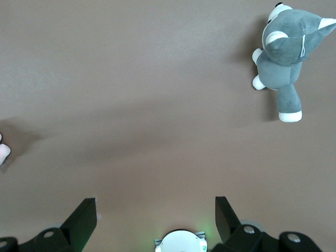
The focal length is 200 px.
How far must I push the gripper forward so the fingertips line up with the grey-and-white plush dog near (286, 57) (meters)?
Around 0.298 m
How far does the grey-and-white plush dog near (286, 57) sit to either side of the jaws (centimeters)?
Right by 27.0 cm
